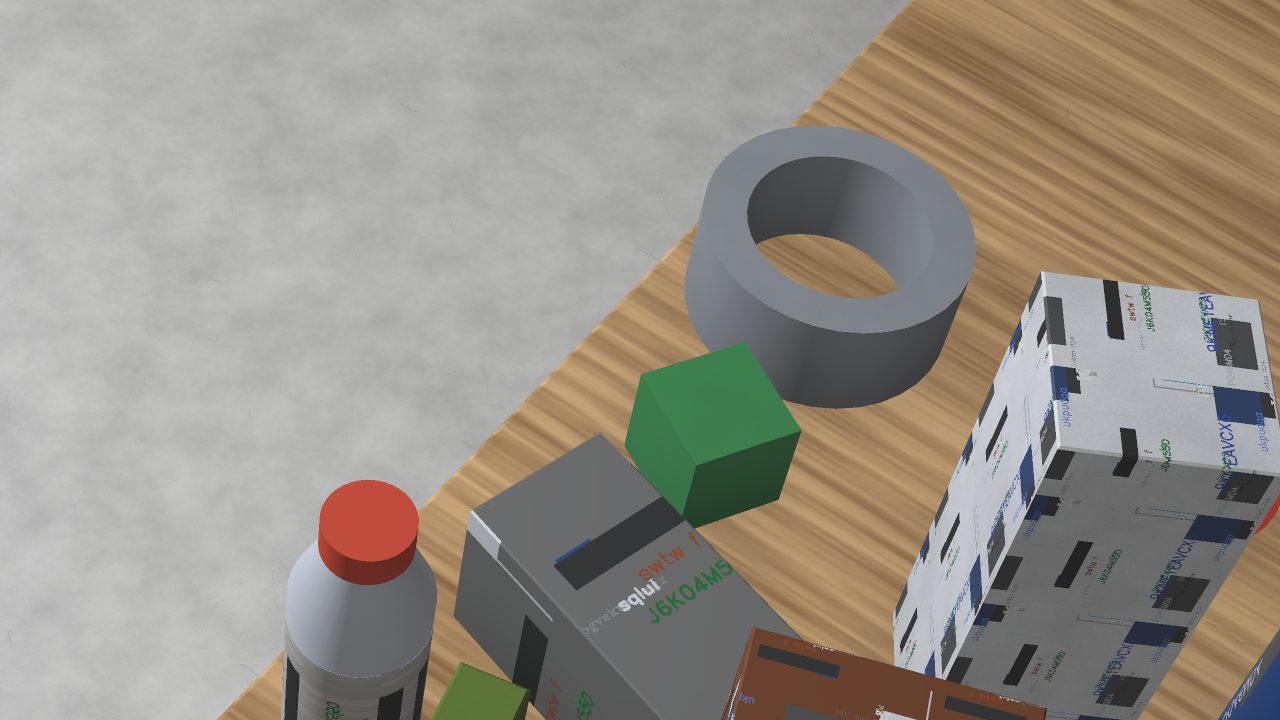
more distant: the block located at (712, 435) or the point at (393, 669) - The block located at (712, 435)
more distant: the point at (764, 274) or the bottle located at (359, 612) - The point at (764, 274)
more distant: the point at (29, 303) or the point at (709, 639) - The point at (29, 303)
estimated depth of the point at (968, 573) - 0.744m
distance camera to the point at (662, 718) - 0.732m
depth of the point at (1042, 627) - 0.730m
